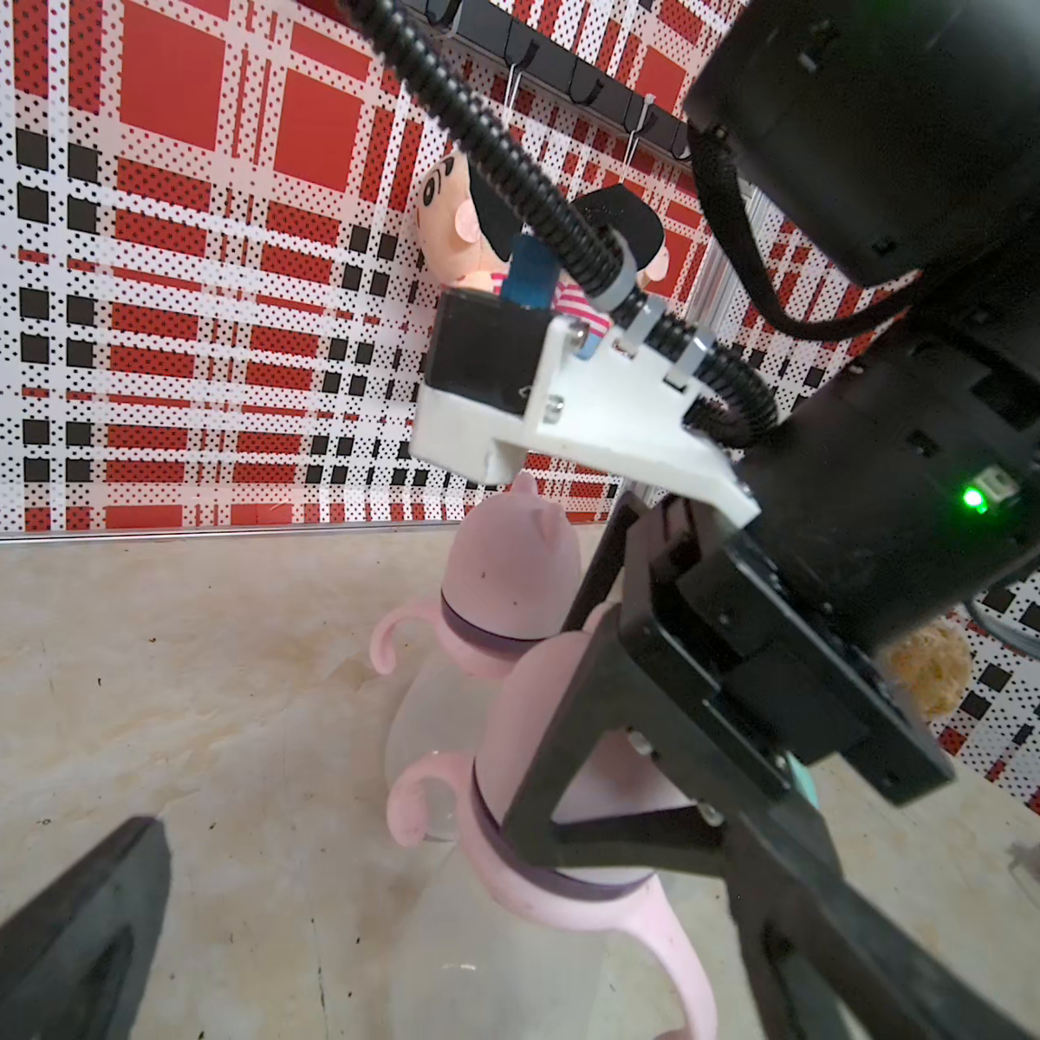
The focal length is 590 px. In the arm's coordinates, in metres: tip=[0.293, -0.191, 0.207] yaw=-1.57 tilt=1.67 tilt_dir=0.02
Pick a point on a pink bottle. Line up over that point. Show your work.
Pink bottle: pixel (499, 608)
Spot straight below the gripper: below the image
Offset right in the image ≈ 0.039 m
Offset up in the image ≈ 0.167 m
Image right, in the arm's axes = (cos(yaw), sin(yaw)) = (cos(-1.57), sin(-1.57)) = (0.001, -1.000)
Image up, in the arm's axes = (-sin(yaw), cos(yaw)) = (1.000, 0.001)
Move = offset right × image right + offset up × image up = 0.039 × (0.001, -1.000) + 0.167 × (1.000, 0.001) = (0.167, -0.039) m
Goal = tip + move = (0.293, -0.191) + (0.167, -0.039) = (0.460, -0.230) m
Distance to move = √(0.167² + (-0.039)²) = 0.171 m
Lined up before moving (within 0.02 m)? 0.171 ≥ 0.02, so no
